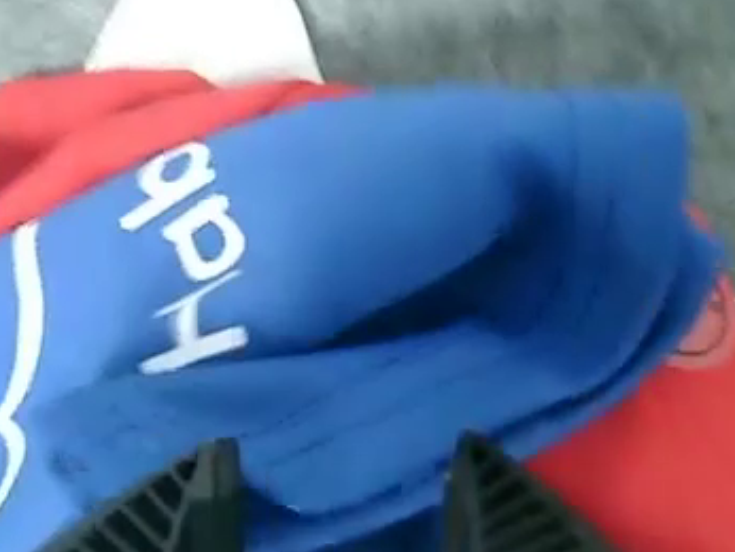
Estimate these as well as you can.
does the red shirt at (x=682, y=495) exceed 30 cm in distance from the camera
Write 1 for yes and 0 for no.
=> 0
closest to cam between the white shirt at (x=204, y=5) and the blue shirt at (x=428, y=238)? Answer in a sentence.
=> The blue shirt is nearer the lens.
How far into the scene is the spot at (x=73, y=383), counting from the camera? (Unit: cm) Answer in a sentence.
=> It's about 17.1 cm away.
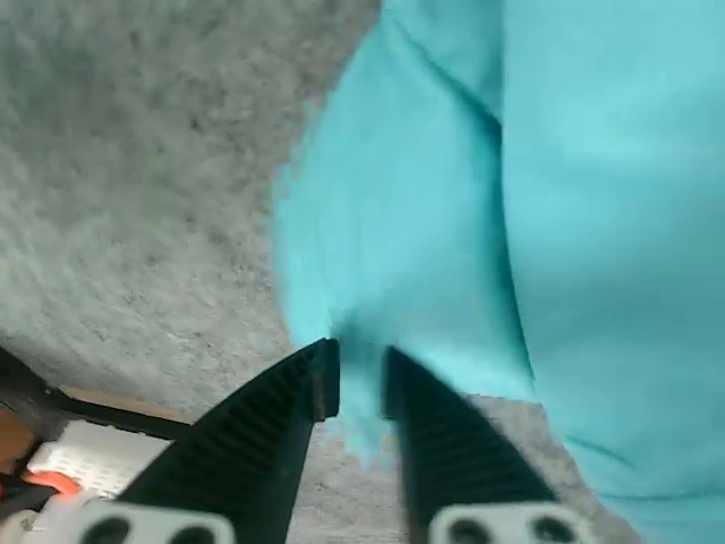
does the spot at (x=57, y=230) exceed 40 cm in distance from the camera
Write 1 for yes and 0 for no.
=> 0
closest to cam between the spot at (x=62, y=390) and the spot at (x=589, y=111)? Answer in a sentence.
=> The spot at (x=589, y=111) is nearer the lens.
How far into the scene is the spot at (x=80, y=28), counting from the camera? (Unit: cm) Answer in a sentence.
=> It's about 12.3 cm away.
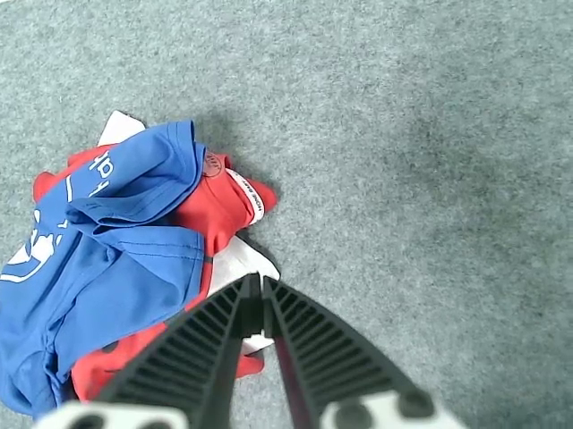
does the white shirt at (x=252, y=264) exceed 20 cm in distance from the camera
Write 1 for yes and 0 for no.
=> 1
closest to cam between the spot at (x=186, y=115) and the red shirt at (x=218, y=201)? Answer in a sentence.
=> The red shirt at (x=218, y=201) is nearer the lens.
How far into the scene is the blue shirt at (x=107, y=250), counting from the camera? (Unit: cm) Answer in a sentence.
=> It's about 27.2 cm away.
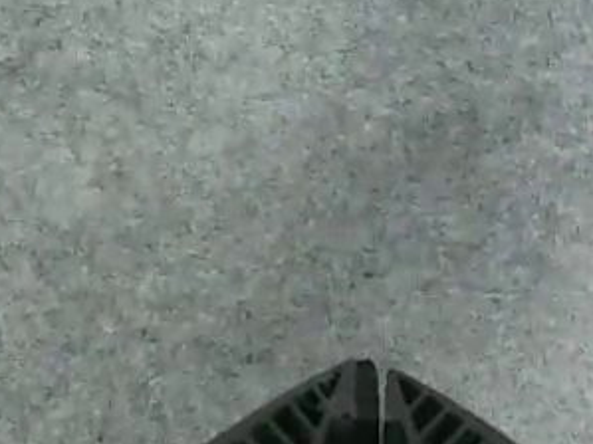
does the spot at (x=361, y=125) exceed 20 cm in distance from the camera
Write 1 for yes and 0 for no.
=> 1
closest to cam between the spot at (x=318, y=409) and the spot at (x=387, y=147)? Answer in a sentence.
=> The spot at (x=318, y=409) is nearer the lens.
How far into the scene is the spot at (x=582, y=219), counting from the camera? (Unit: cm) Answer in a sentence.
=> It's about 36.7 cm away.
